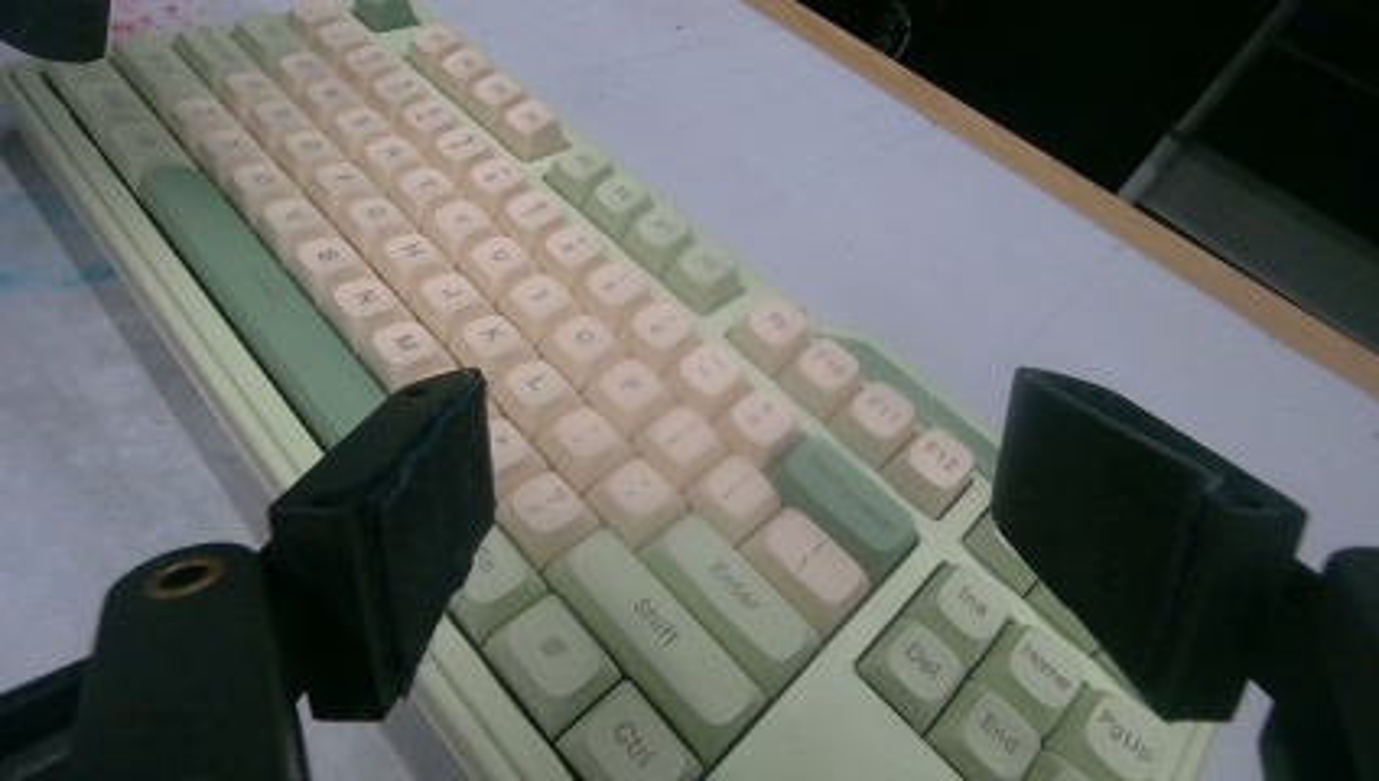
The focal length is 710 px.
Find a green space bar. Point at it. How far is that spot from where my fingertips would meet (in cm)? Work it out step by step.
Where the fingertips would meet: pixel (744, 431), depth ≈ 11.2 cm
Green space bar: pixel (317, 375), depth ≈ 16.5 cm
Forward = object depth - fingertip depth = 16.5 - 11.2 = 5.3 cm
Right of the fingertips ≈ -9.5 cm
Down from the fingertips ≈ -1.0 cm
Total distance = √(forward² + right² + down²) = √(5.3² + (-9.5)² + (-1.0)²) = 10.9 cm
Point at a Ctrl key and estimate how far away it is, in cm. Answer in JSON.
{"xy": [619, 743], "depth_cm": 12.8}
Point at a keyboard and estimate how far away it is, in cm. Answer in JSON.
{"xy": [752, 610], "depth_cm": 14.9}
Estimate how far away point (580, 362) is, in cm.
18.3
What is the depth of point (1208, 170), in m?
1.334
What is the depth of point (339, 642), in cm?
6.7
